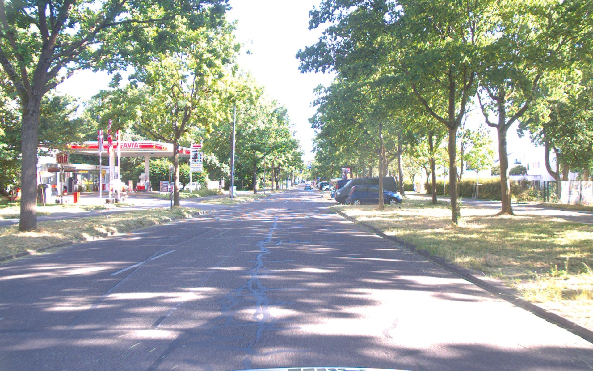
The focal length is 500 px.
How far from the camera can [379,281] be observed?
802 centimetres

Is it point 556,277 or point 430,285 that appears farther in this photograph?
point 430,285

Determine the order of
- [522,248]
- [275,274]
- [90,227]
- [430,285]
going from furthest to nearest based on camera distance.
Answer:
[90,227] > [522,248] > [275,274] > [430,285]

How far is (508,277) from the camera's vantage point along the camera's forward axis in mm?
8155

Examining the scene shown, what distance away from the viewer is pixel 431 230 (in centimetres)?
1582

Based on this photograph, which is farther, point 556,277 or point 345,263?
point 345,263

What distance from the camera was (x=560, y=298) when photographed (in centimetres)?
664

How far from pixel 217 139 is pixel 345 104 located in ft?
87.2

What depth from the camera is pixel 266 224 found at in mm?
19194

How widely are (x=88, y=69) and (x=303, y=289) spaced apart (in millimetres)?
13904

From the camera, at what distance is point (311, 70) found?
17691mm

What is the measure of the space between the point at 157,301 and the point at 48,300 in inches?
67.8

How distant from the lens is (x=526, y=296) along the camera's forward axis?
267 inches

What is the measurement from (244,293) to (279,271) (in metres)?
1.60

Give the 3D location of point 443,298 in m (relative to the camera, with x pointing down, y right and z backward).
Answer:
(1.53, 1.98, -6.90)

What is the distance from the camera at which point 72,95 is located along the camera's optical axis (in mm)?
34329

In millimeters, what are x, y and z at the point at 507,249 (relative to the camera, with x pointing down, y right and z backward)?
(1415, 4564, -11058)

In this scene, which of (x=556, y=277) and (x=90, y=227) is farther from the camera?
(x=90, y=227)

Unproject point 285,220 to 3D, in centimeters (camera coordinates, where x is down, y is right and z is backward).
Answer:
(154, -67, -2113)

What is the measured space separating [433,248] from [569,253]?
2739 millimetres

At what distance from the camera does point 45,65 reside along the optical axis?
15.2 meters

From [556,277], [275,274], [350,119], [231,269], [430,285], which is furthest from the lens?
[350,119]

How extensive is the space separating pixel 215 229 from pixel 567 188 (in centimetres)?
2438
